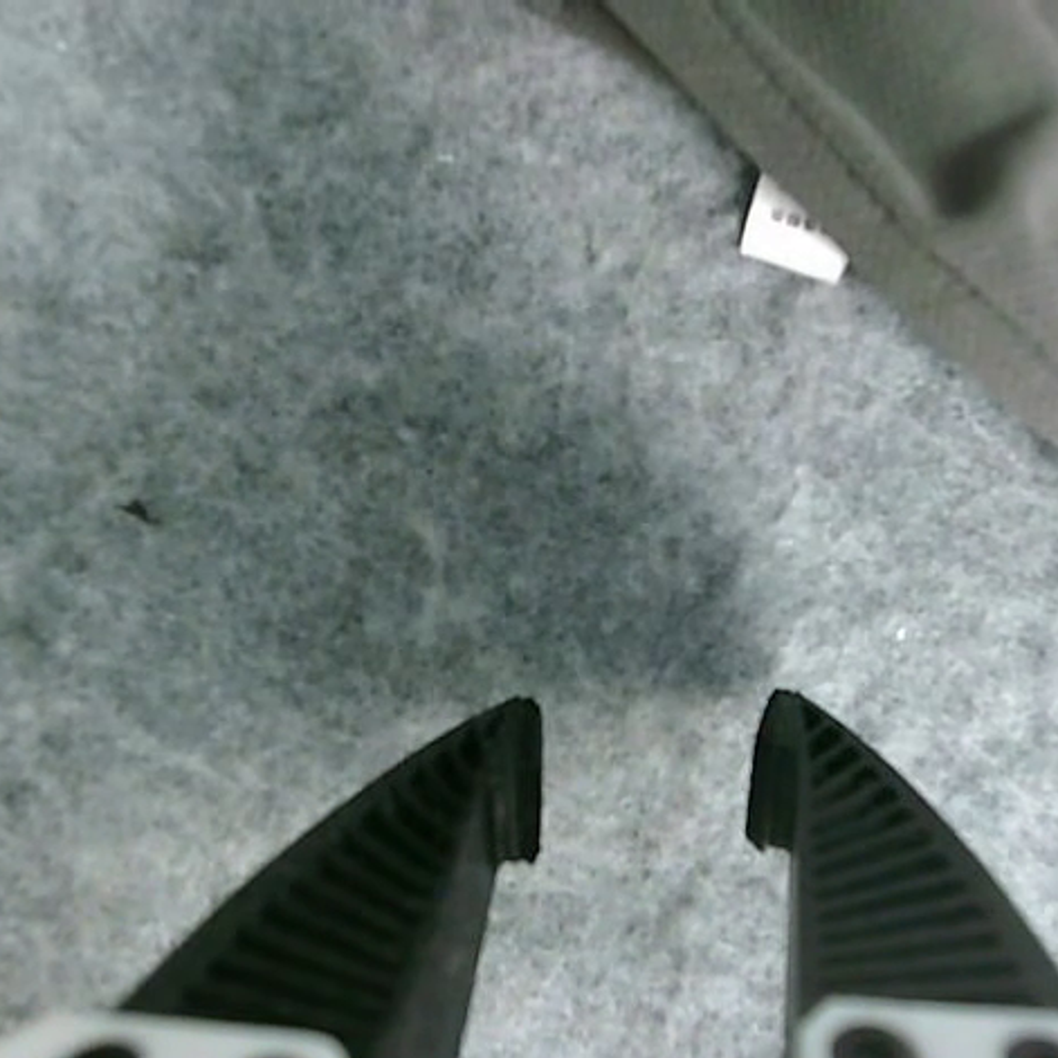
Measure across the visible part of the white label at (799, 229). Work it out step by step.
Real size ≈ 1.3 cm
Opposite edges: (746, 212), (837, 242)
Size in the image = √((837 − 746)² + (242 − 212)²) = 96 px
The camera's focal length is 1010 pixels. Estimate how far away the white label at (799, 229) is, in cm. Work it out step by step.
Distance = focal length × real size ÷ size in the image = 1010 × 1.3 ÷ 96 = 13.7 cm
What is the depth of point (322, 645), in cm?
13.3
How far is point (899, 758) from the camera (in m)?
0.137
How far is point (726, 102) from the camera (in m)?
0.134
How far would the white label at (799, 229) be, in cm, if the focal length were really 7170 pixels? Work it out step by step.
Distance = focal length × real size ÷ size in the image = 7170 × 1.3 ÷ 96 = 97.1 cm
